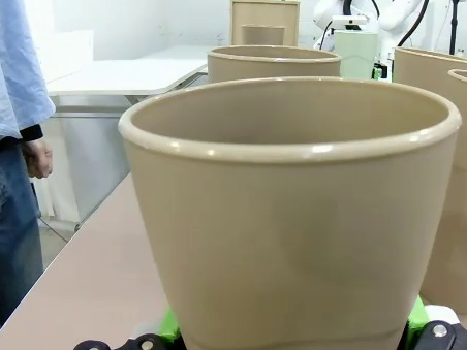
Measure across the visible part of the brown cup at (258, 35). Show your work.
Real size: about 8.1 cm
Edges: (242, 35), (283, 35)
Apparent size = 283 - 242 = 41 px
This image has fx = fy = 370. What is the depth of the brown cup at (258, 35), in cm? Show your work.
Depth = focal length * real size / apparent size = 370 * 8.1 / 41 = 73.1 cm
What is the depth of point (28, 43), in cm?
44.0
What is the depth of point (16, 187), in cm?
49.0
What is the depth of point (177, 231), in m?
0.07
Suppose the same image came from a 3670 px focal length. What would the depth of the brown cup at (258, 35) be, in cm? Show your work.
Depth = focal length * real size / apparent size = 3670 * 8.1 / 41 = 725.0 cm
